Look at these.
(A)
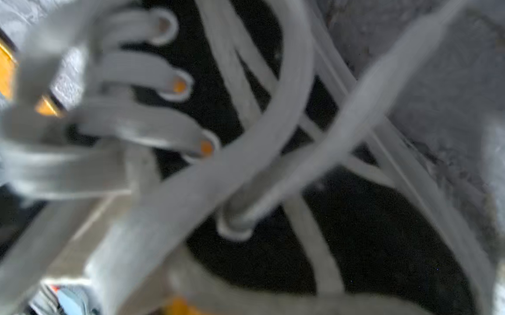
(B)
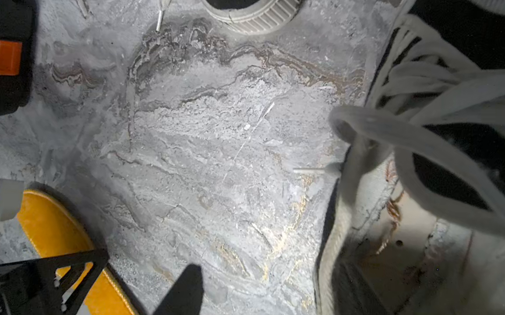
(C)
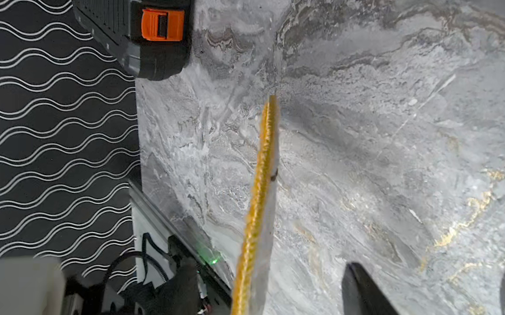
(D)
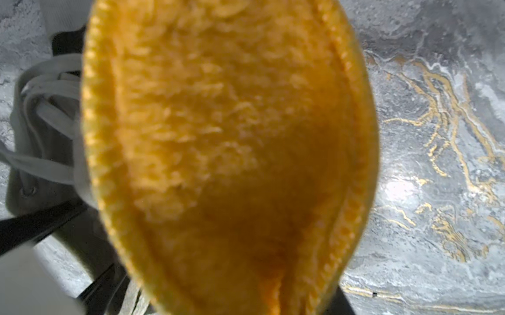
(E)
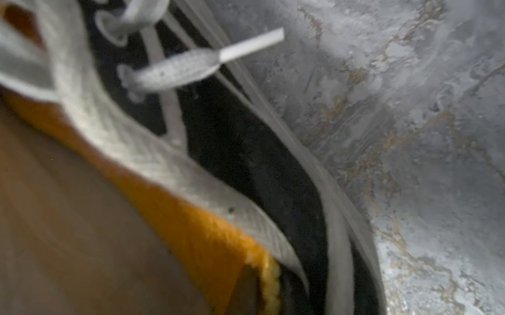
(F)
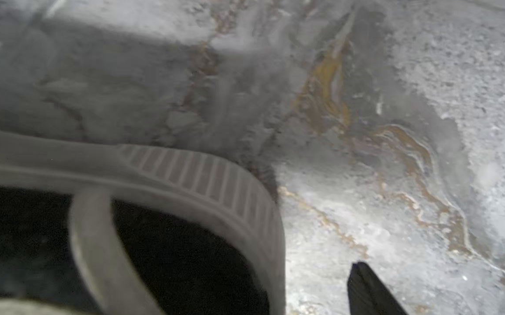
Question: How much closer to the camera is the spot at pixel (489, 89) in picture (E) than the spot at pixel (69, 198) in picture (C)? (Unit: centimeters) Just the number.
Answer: 53.5

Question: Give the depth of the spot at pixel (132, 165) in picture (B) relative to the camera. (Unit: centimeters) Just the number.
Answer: 30.2

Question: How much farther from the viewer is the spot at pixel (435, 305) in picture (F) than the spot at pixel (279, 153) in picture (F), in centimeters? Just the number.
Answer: 3.4

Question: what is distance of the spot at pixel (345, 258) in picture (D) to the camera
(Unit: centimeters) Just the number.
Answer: 6.9

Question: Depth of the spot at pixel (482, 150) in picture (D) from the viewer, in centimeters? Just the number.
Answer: 15.3

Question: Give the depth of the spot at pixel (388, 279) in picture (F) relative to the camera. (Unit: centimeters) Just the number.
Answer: 15.3

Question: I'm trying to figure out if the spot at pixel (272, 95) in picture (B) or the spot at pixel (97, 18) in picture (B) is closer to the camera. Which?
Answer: spot at pixel (272, 95) in picture (B)

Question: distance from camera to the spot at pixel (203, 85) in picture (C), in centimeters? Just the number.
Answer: 38.0

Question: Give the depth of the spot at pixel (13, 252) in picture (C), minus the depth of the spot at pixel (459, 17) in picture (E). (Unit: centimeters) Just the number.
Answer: 51.7

